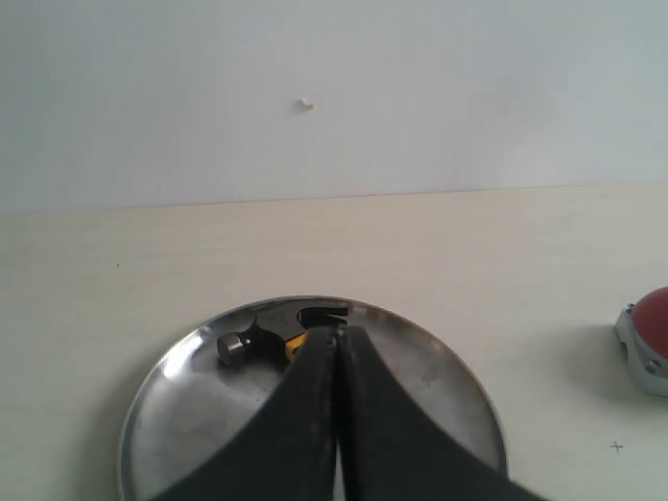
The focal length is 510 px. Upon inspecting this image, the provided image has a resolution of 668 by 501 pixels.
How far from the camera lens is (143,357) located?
41.7cm

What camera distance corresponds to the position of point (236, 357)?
1.341ft

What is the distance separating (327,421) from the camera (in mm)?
79

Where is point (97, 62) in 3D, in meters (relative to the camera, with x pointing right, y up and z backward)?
(-0.229, 0.161, -0.508)

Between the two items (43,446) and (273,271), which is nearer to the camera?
(43,446)

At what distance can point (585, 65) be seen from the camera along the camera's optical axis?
65.6 centimetres

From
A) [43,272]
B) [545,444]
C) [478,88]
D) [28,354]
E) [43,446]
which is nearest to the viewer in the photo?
[43,446]

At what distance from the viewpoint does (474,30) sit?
59.0 cm

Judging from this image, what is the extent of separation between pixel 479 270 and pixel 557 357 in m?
0.13

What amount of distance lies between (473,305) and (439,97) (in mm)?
264

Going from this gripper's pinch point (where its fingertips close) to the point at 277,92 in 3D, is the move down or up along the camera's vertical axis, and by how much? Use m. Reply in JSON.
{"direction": "up", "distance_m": 0.181}

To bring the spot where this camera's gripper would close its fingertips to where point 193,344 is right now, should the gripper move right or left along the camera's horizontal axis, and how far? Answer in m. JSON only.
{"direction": "left", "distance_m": 0.112}

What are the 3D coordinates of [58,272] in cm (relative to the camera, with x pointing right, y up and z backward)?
(-26.2, -4.4, -49.8)

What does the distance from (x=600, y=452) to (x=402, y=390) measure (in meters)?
0.37

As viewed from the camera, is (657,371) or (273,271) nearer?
(657,371)

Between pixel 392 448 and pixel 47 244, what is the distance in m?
0.56

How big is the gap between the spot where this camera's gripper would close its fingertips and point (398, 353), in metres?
0.33

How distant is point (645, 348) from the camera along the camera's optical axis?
42.9cm

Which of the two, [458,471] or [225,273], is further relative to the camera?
[225,273]

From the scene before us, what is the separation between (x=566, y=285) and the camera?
0.55 m

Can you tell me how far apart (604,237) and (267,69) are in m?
0.46

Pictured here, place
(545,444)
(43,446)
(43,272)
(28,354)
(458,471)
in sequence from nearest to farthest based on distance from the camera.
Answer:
1. (458,471)
2. (43,446)
3. (545,444)
4. (28,354)
5. (43,272)

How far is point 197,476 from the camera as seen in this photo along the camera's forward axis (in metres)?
0.06

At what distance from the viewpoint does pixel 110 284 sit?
1.606 ft

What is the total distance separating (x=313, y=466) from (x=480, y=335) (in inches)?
17.16

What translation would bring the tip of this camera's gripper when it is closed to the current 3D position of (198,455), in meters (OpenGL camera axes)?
(-0.090, -0.120, -0.224)

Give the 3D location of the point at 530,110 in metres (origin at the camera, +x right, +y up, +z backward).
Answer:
(0.259, 0.152, -0.673)
